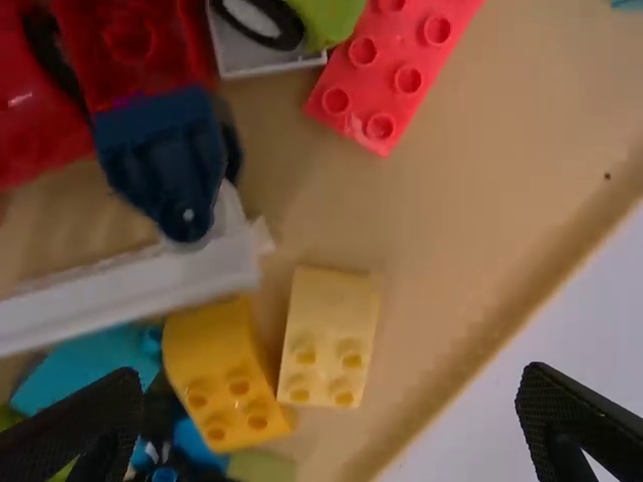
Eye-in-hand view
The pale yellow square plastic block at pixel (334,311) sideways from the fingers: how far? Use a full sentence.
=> The arm's lateral step to align the jaws with the pale yellow square plastic block at pixel (334,311) is 1 mm to the right.
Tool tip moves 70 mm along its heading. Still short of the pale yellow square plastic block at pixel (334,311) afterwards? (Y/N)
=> N
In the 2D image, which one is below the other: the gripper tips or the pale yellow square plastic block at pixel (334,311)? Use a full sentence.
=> The gripper tips appear below the pale yellow square plastic block at pixel (334,311) in the 2D image.
